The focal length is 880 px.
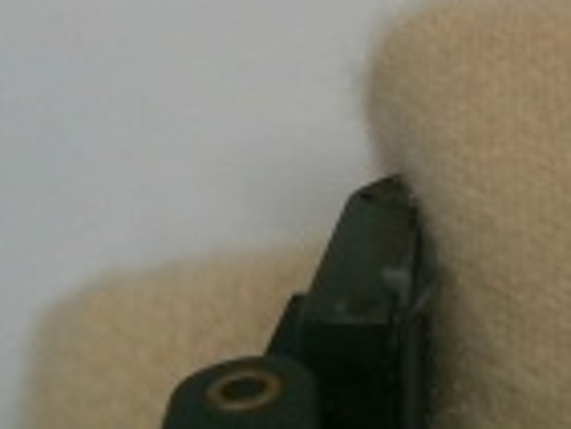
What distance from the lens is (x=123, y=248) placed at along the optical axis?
0.15 meters

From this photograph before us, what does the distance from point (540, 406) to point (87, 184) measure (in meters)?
0.09

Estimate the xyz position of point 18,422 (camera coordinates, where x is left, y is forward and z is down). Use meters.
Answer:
(0.030, 0.115, 0.025)

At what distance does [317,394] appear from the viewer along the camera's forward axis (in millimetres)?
76

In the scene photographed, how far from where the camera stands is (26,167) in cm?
15.8

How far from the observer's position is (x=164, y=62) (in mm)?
162

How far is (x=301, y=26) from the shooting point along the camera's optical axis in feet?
0.52

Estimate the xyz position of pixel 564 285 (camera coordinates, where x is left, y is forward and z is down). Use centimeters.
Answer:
(-2.8, 8.6, 0.7)

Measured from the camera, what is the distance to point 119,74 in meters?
0.16

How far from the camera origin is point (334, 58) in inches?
6.10

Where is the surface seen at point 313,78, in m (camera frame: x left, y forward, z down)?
(-0.005, 0.154, -0.023)

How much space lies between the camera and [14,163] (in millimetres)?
158

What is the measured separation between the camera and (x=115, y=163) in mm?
154
